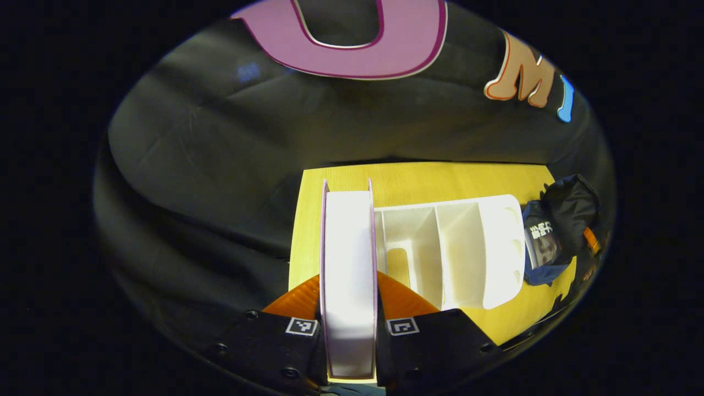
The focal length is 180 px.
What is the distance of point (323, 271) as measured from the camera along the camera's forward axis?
0.341 ft

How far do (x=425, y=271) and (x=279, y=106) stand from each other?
0.45 metres

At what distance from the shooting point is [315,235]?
0.42 m

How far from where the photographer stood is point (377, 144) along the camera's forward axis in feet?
1.31

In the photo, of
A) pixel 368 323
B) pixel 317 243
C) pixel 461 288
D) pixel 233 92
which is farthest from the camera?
pixel 317 243

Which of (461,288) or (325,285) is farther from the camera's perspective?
(461,288)

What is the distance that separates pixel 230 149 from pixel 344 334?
0.42 metres

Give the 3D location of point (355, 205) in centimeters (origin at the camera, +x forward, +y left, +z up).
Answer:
(12.8, -0.3, -0.4)

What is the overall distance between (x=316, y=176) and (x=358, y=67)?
1.175 feet

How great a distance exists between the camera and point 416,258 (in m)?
0.36

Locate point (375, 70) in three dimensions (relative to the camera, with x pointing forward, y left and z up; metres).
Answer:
(0.188, -0.035, 0.218)

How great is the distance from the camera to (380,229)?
0.26 m

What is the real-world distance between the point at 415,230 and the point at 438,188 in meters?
0.20

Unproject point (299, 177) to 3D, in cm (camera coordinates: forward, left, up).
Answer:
(50.4, 15.5, 7.8)

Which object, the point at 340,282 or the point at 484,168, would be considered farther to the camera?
the point at 484,168

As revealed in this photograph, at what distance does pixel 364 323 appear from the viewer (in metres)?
0.09

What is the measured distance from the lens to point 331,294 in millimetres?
96

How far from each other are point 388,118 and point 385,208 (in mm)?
205

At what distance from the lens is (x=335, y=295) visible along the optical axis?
9.6cm

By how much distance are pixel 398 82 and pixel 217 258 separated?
761mm

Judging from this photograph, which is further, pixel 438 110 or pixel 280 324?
pixel 438 110

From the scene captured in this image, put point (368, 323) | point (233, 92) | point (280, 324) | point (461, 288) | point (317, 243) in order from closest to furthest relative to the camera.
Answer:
point (280, 324) < point (368, 323) < point (233, 92) < point (461, 288) < point (317, 243)

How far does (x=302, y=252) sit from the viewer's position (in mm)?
396
